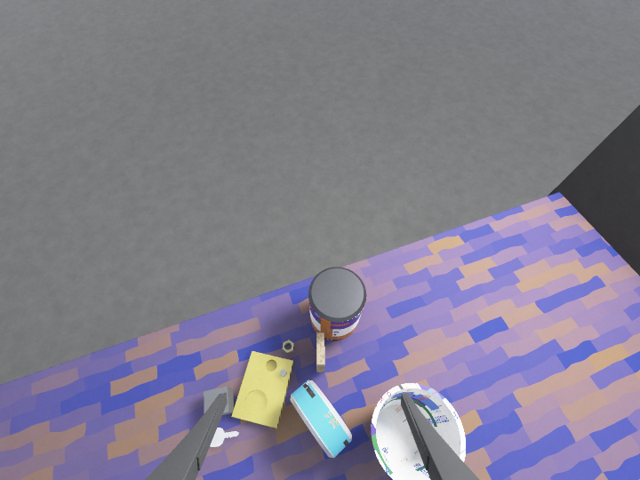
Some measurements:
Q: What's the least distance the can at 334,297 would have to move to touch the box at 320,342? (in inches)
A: 0.3 in
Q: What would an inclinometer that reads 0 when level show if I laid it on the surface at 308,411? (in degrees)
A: 18°
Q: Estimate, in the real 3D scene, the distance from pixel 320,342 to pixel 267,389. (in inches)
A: 4.2 in
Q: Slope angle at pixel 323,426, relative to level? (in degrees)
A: 12°
